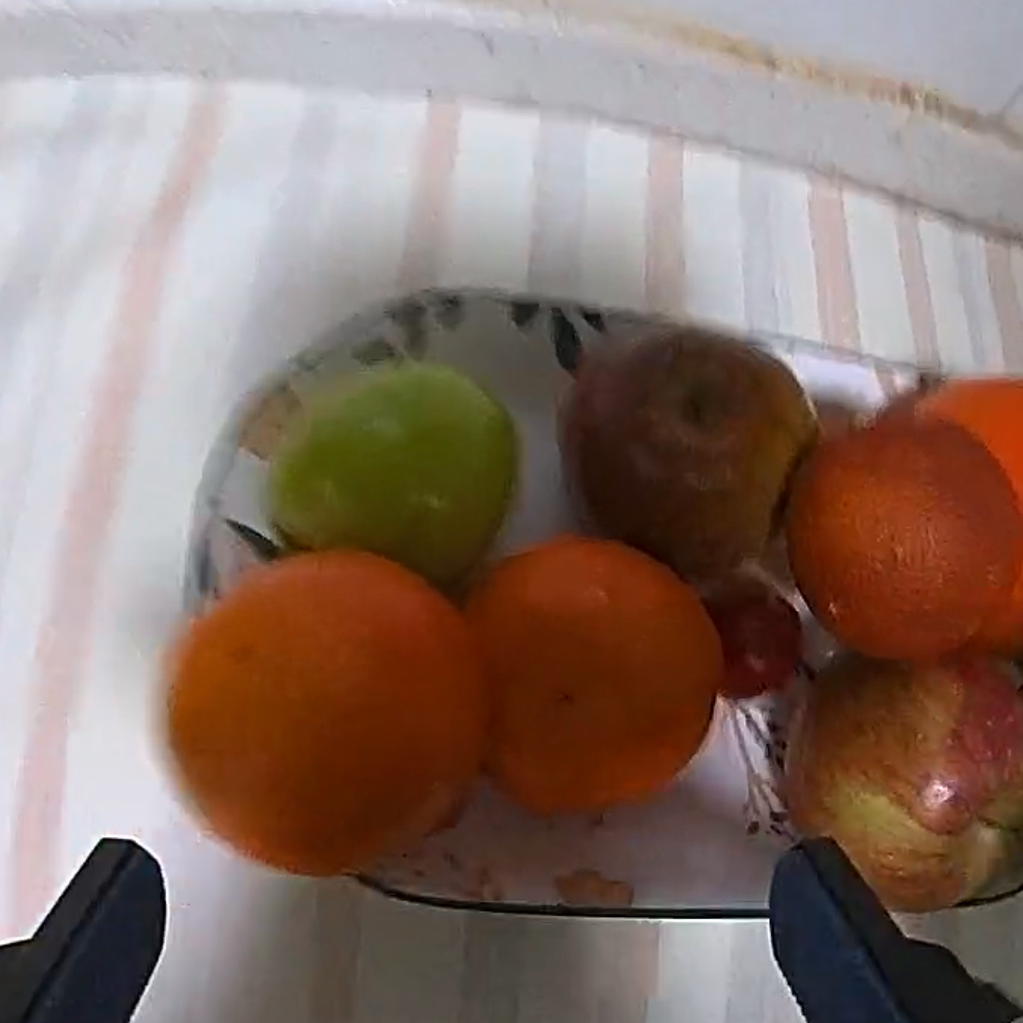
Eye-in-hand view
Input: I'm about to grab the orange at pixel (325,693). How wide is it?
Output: 6 centimeters
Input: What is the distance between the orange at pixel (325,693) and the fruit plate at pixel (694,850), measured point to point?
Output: 12 centimeters
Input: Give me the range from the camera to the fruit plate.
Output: 23 centimeters
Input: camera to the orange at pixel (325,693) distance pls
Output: 16 centimeters
